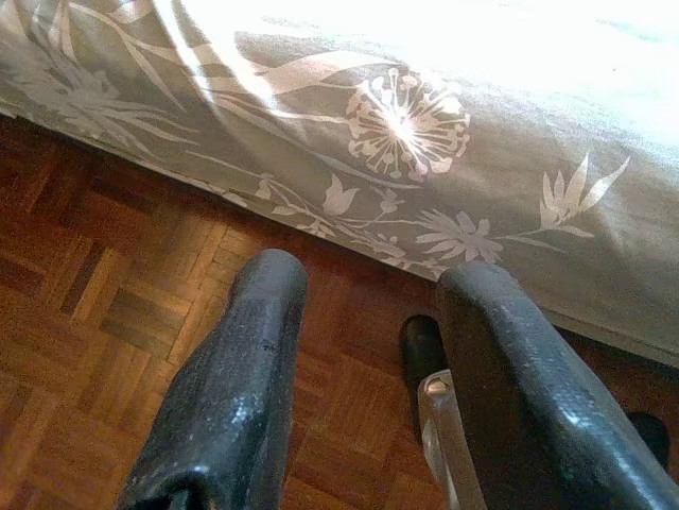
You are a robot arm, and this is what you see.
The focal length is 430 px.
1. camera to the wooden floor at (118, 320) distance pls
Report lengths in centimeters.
approx. 72.9 cm
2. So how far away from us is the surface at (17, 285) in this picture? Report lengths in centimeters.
approx. 75.0 cm
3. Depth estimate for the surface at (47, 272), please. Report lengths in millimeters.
approx. 749 mm
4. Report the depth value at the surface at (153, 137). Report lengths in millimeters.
approx. 423 mm
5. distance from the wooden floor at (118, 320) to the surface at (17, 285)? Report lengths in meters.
approx. 0.200 m
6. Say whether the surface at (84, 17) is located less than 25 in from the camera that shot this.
yes
